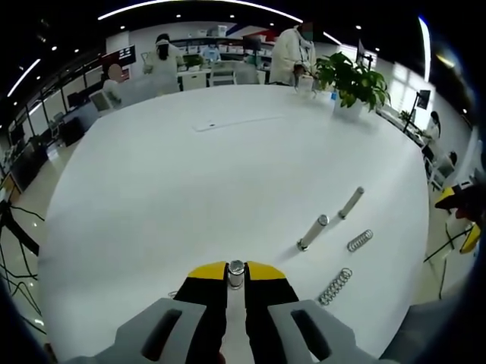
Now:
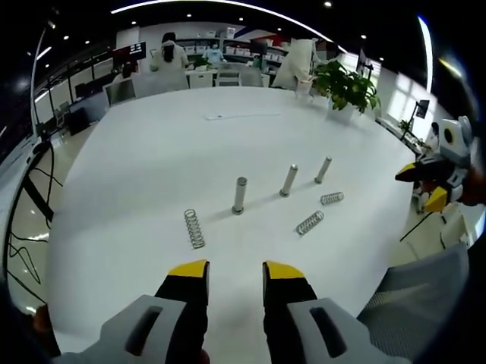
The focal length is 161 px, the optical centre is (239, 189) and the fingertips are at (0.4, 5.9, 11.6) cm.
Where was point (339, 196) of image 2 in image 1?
[368, 235]
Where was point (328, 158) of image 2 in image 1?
[359, 189]
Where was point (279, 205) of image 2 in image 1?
[298, 261]
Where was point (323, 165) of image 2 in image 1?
[352, 198]
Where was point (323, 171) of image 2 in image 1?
[350, 204]
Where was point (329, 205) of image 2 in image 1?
[358, 250]
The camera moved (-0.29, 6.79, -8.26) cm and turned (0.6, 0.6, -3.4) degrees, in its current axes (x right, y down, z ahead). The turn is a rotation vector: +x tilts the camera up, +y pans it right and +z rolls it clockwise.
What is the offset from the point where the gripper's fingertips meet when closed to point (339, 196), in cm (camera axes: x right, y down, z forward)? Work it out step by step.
Match in image 1: (368, 235)
Lens distortion: too large to triangulate
Depth by eye ≈ 25.9 cm
Right of the camera ≈ 18.9 cm
Down from the camera ≈ 1.4 cm
From the fingertips = (right, down, depth) - fingertips = (18.9, 1.4, 25.9) - (0.4, 5.9, 11.6) = (18.5, -4.5, 14.3) cm
Would the fingertips close on that exact spot? no
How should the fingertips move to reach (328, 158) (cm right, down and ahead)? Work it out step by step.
Match in image 1: (359, 189)
Lens distortion: too large to triangulate
Depth by eye ≈ 25.5 cm
Right of the camera ≈ 16.2 cm
Down from the camera ≈ -5.7 cm
From the fingertips = (right, down, depth) - fingertips = (16.2, -5.7, 25.5) - (0.4, 5.9, 11.6) = (15.8, -11.6, 13.9) cm
Would the fingertips close on that exact spot? no
